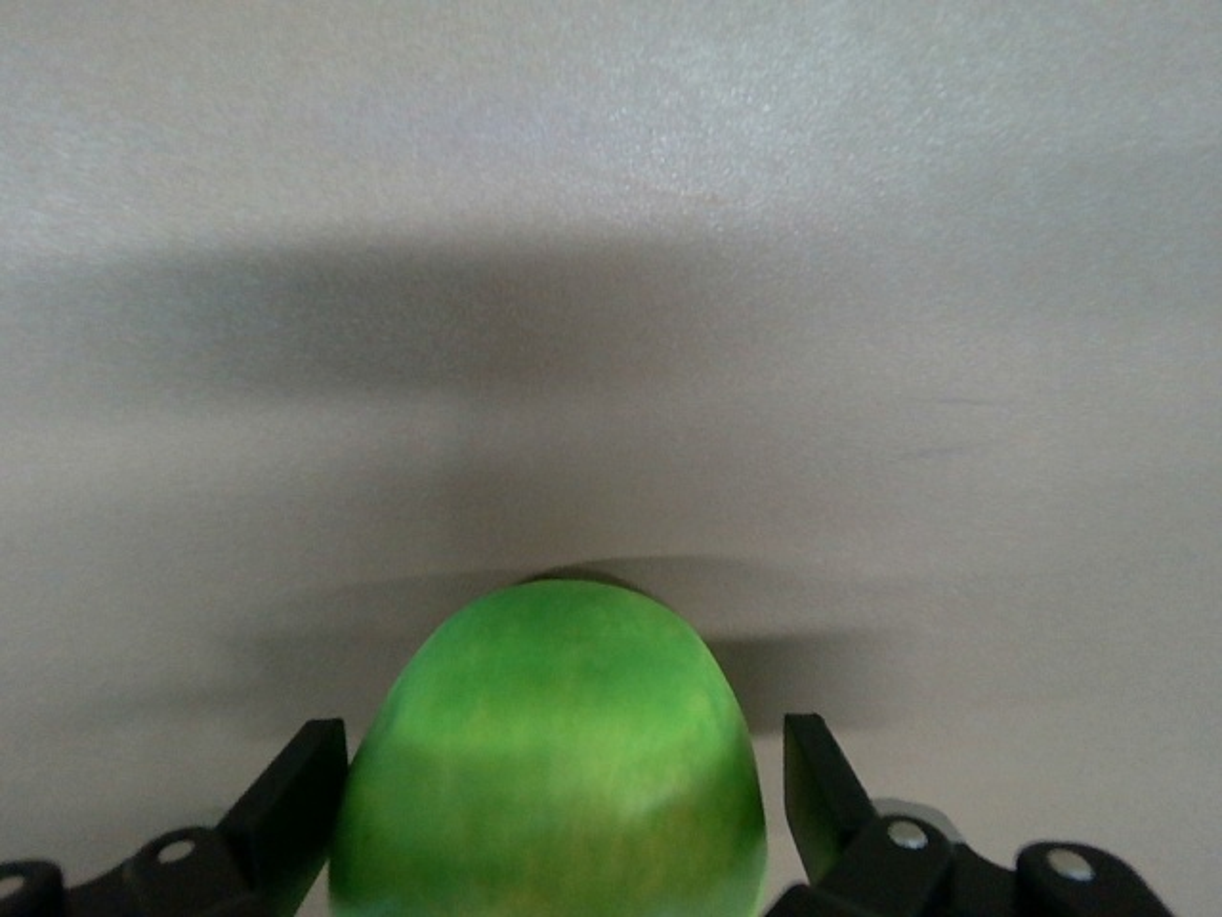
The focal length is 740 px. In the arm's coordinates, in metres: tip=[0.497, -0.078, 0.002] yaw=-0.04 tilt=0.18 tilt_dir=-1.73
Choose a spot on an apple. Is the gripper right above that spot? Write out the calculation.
Apple: pixel (554, 765)
Going straight down, the gripper lands at: (570, 699)
Offset right in the picture ≈ 0.002 m
Offset up in the picture ≈ 0.027 m (measured parallel to the ground, though from here the point appears below the landing spot)
Picture right, in the arm's axes = (cos(yaw), sin(yaw)) = (cos(-0.04), sin(-0.04)) = (0.999, -0.040)
Picture up, in the arm's axes = (-sin(yaw), cos(yaw)) = (0.040, 0.999)
Move = offset right * picture right + offset up * picture up = 0.002 * (0.999, -0.040) + 0.027 * (0.040, 0.999) = (0.003, 0.027) m
Goal = tip + move = (0.497, -0.078) + (0.003, 0.027) = (0.500, -0.051) m
Length of the move = sqrt(0.003^2 + 0.027^2) = 0.027 m
Lined up (within 0.02 m)? 0.027 >= 0.02, so no
